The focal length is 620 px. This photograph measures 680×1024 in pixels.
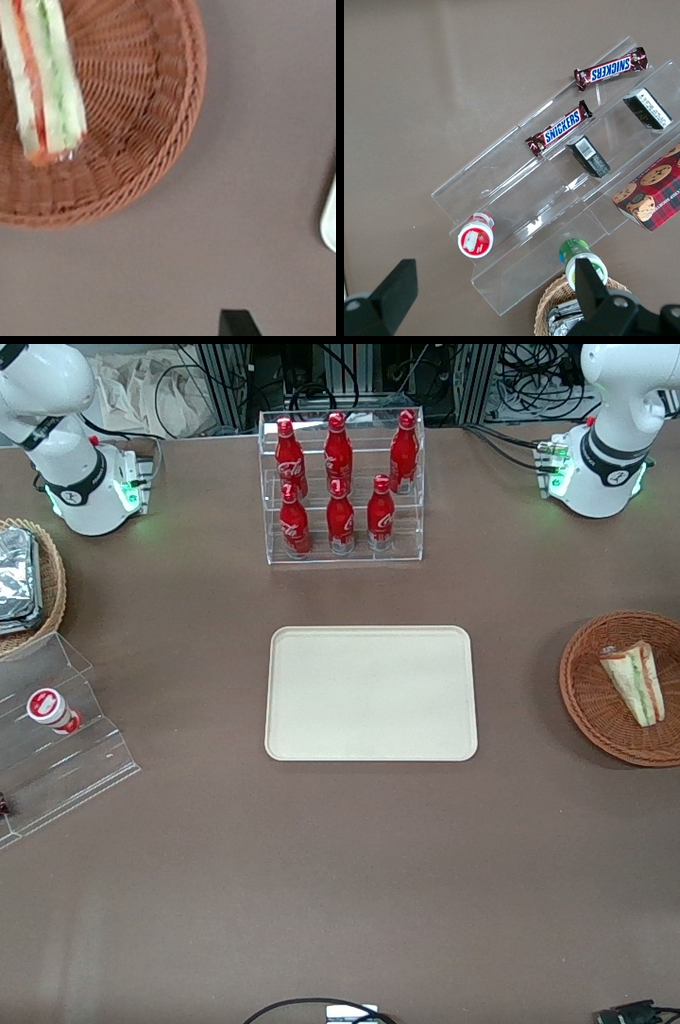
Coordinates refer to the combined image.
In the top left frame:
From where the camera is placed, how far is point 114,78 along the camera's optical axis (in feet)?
1.79

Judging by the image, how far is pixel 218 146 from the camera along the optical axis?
592 millimetres

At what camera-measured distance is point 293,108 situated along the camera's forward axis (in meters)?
0.58

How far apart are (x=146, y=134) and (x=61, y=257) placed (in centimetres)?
17.0

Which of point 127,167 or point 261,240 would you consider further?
point 261,240

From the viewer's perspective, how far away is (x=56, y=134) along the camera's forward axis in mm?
451

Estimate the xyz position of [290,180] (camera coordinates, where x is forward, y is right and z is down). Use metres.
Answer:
(0.609, 0.114, 0.010)

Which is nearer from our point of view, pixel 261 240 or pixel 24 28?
pixel 24 28

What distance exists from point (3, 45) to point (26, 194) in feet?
0.49

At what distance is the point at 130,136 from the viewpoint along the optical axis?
56.0 cm

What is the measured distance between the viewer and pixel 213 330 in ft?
2.21

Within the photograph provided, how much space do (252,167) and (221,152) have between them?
33 mm

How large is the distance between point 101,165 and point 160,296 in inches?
6.69

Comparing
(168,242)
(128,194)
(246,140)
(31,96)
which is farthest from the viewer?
(168,242)

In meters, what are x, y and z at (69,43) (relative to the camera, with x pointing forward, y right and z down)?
(0.525, -0.085, -0.107)

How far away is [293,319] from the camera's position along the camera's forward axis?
0.67 m

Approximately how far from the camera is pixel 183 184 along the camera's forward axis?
60.6 centimetres
